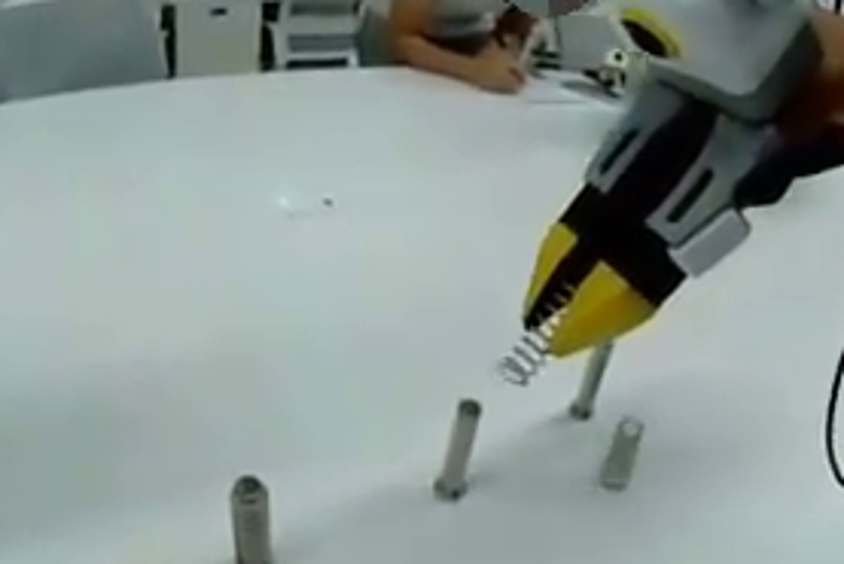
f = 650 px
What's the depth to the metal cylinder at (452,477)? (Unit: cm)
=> 31.5
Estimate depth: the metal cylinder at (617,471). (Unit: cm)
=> 33.9
